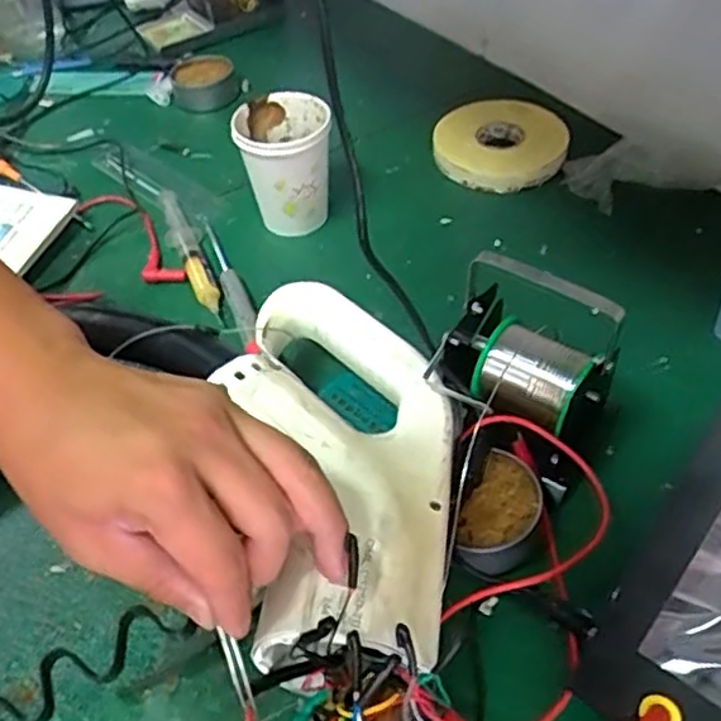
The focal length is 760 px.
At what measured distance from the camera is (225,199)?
0.661 meters

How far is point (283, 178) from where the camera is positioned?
22.25 inches

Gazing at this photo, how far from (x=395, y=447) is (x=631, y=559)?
0.397ft

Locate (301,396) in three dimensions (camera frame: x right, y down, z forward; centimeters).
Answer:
(-3.1, 1.9, 40.6)

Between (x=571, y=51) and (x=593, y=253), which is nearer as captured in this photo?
(x=593, y=253)

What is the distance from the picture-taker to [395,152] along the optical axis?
0.701 meters

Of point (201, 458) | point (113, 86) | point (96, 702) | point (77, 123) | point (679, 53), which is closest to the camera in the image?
point (201, 458)

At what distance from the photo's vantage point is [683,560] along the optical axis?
0.310 m

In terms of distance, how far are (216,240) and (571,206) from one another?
0.976 ft

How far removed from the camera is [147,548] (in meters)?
0.297

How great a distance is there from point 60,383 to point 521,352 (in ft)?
0.805

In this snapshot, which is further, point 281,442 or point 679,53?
point 679,53

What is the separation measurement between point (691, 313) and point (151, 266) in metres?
0.401

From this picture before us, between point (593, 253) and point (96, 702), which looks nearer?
point (96, 702)

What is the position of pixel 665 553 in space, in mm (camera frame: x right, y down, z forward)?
(127, 80, 318)

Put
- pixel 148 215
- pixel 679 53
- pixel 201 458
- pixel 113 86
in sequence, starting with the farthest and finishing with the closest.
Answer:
1. pixel 113 86
2. pixel 148 215
3. pixel 679 53
4. pixel 201 458

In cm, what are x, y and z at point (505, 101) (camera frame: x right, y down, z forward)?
(13.3, -23.7, 70.0)

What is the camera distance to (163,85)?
31.19 inches

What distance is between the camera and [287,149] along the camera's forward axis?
0.562m

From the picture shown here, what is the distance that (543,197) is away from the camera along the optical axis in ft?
2.140

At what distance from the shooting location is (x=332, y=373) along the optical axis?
490 millimetres

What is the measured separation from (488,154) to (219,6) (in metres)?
0.459

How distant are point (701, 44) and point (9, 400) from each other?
518 mm
